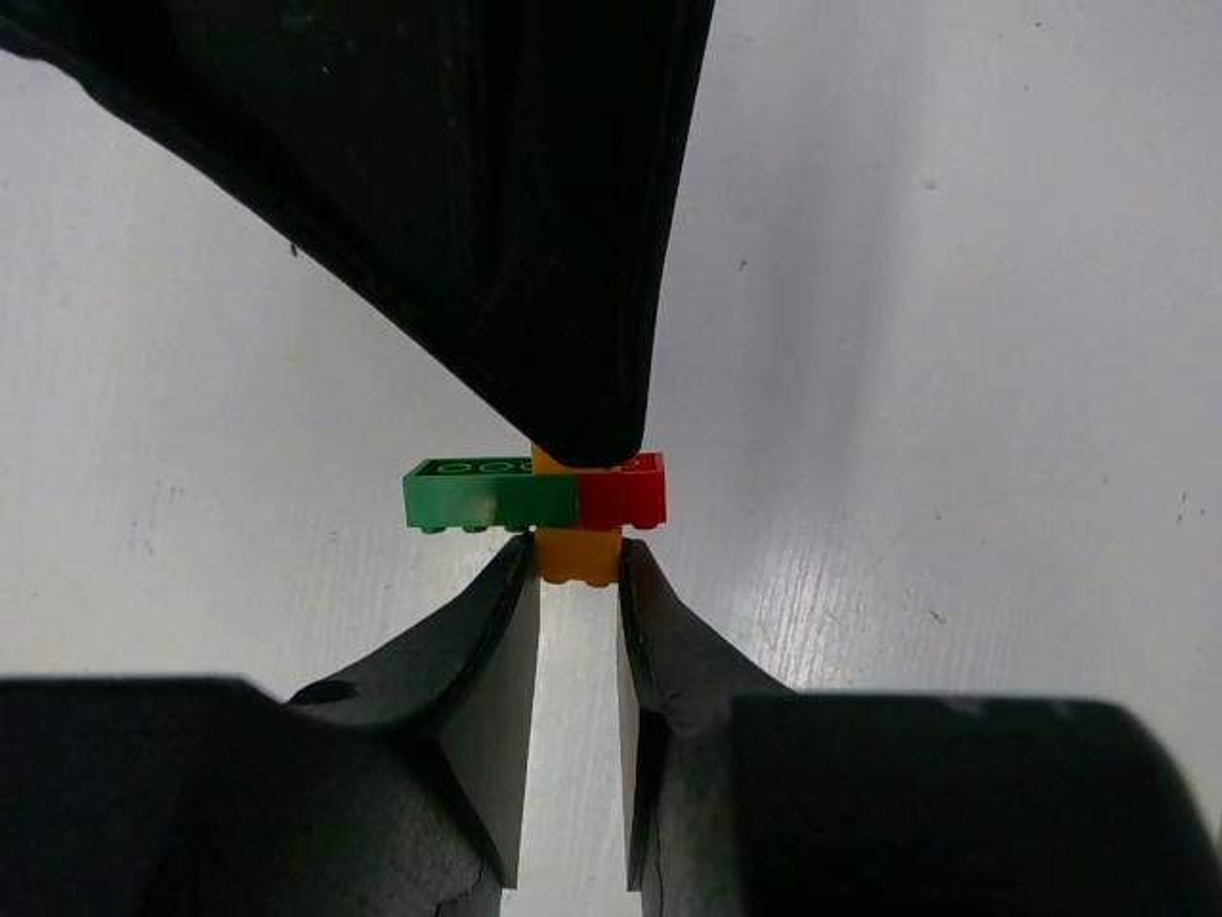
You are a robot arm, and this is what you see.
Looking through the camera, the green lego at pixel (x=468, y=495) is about 13 centimeters away.
